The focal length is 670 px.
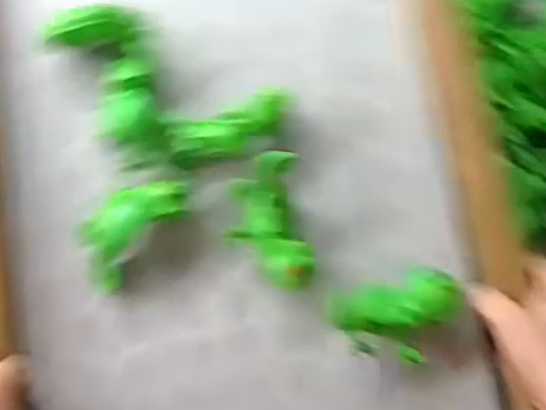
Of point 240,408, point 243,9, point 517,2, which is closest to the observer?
point 240,408

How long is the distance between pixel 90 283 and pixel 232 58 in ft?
0.73

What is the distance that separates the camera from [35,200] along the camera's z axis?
528 mm

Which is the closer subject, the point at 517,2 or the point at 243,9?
the point at 243,9

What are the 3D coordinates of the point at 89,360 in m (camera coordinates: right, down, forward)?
(-0.150, 0.125, 0.545)

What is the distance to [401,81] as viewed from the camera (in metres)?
0.57

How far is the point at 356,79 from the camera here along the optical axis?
1.889 feet

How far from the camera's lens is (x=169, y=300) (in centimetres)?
52.6

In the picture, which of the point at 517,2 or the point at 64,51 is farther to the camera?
the point at 517,2

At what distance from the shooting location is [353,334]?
49.7 cm

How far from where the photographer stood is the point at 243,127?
1.652 ft

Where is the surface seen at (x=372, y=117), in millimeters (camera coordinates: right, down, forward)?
(80, -73, 557)

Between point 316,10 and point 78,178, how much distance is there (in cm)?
24.7

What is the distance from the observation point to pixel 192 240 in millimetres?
519

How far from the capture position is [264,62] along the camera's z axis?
0.58 meters

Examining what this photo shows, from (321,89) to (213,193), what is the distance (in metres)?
0.14

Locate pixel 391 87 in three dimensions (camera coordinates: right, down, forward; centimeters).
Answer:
(9.8, -9.9, 57.2)

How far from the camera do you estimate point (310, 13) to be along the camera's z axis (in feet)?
1.89

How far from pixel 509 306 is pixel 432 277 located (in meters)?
0.05

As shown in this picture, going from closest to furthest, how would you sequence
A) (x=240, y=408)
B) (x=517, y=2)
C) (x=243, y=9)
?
(x=240, y=408) < (x=243, y=9) < (x=517, y=2)

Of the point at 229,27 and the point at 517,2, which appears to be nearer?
the point at 229,27

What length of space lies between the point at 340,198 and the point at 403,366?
0.13 m

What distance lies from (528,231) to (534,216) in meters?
0.02
